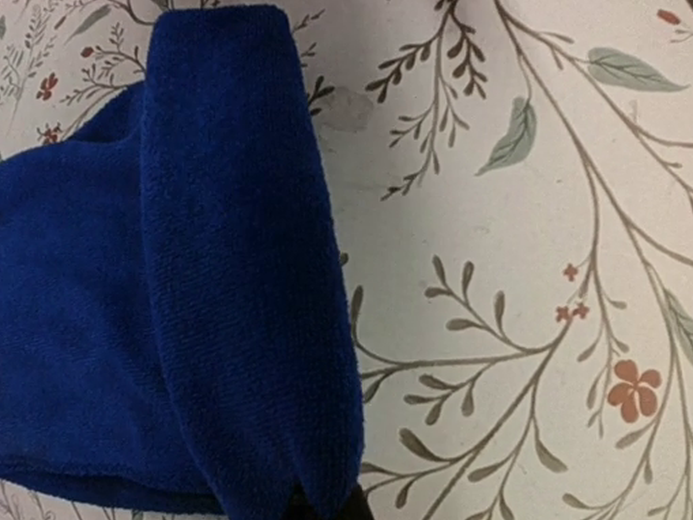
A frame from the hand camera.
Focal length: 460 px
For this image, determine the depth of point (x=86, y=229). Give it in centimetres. 14.5
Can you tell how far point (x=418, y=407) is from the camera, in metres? 0.116
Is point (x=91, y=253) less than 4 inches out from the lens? no
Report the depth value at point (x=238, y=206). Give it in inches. 4.2
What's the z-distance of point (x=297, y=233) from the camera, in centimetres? 10.5
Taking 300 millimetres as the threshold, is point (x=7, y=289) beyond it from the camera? no
